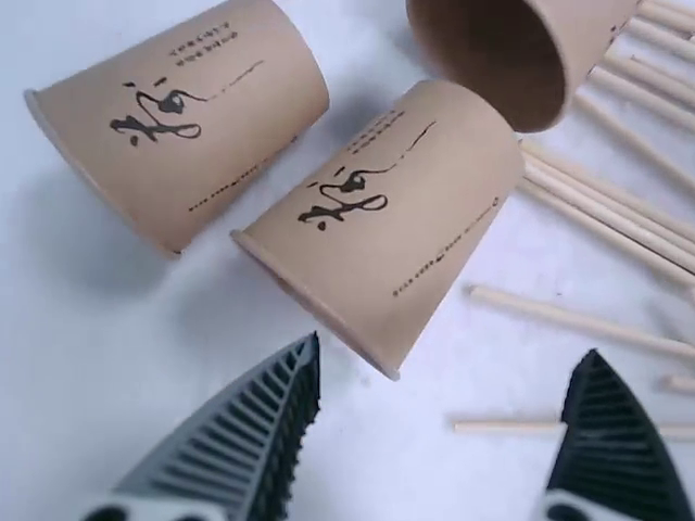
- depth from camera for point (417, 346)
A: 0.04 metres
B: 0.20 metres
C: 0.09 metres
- B
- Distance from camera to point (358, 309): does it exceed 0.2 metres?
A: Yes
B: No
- B
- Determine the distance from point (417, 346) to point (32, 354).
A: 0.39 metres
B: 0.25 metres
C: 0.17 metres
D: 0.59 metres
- C
